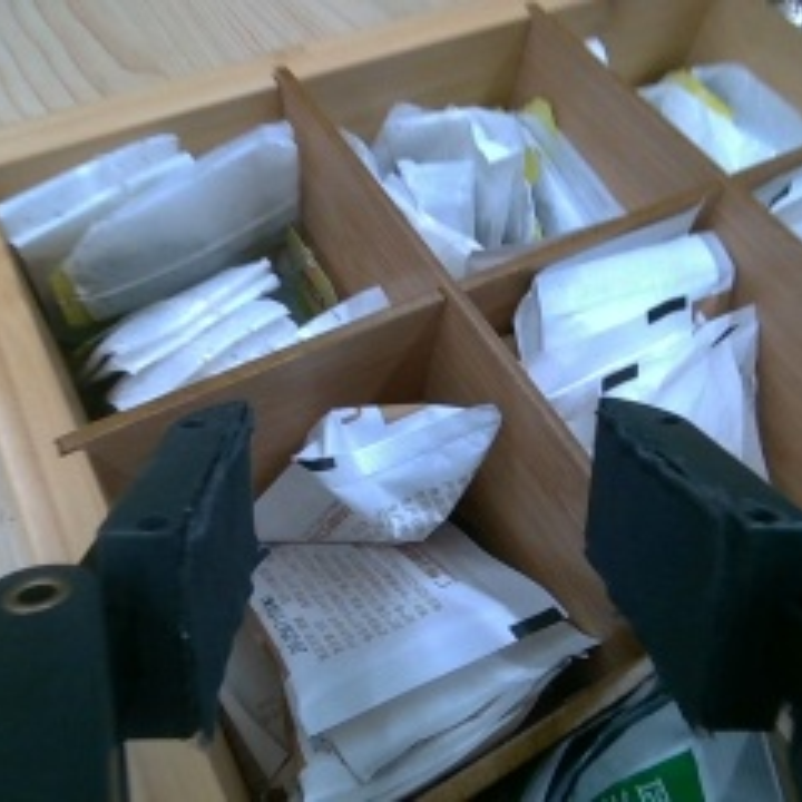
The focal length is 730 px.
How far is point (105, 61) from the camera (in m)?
0.280
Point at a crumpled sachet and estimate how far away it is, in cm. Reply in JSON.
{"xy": [392, 479], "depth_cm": 13.1}
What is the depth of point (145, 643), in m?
0.067
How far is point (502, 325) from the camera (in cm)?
14.3
